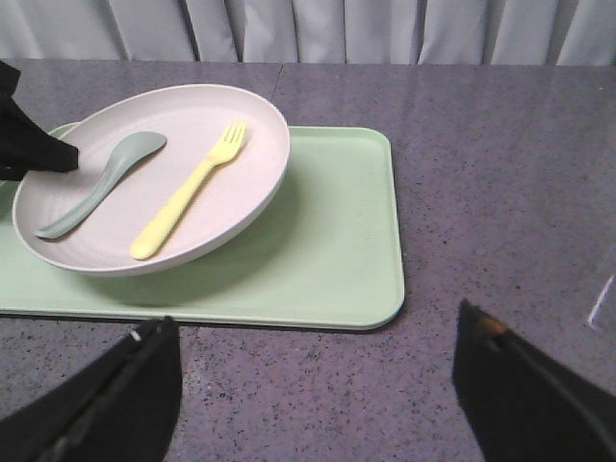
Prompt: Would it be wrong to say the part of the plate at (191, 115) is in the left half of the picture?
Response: No.

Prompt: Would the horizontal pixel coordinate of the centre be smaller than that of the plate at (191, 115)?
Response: No.

